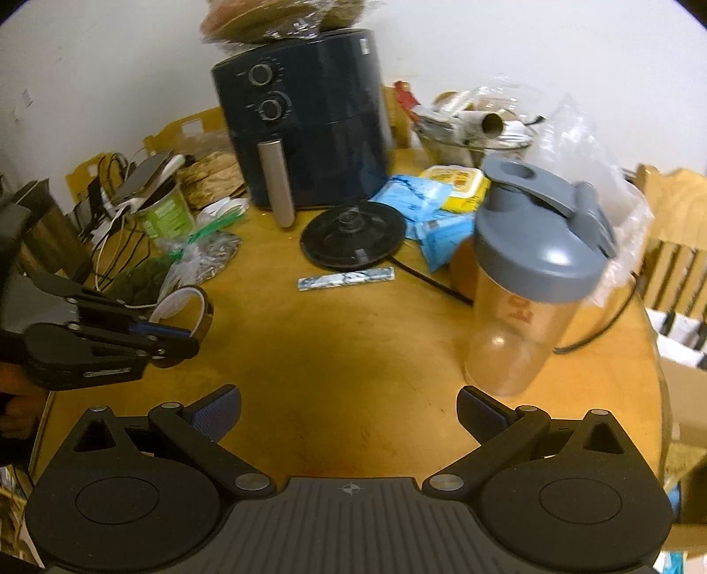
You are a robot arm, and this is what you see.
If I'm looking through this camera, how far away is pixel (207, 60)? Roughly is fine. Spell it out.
Sixty-six centimetres.
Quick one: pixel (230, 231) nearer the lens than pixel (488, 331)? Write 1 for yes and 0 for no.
0
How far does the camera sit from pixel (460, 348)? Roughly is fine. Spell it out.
Thirty-two centimetres.
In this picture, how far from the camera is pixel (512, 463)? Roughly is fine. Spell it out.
Six centimetres.
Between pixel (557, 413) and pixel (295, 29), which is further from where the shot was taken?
Pixel (295, 29).
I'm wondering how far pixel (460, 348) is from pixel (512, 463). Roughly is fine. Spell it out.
Twenty-seven centimetres.
